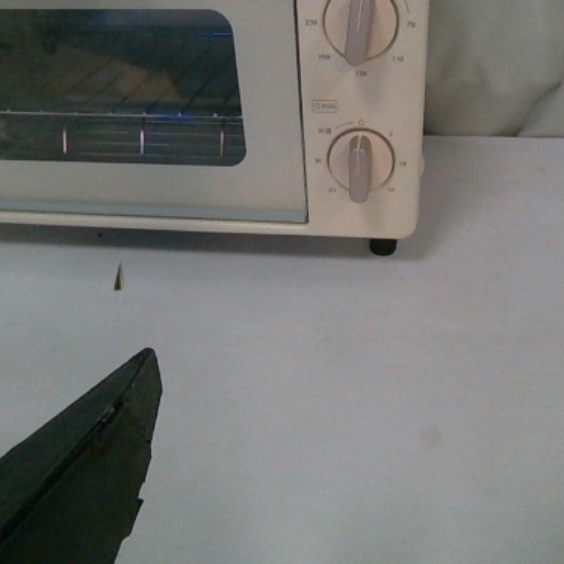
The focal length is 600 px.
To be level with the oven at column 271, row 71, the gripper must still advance 9.1 in.
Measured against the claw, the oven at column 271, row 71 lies left.
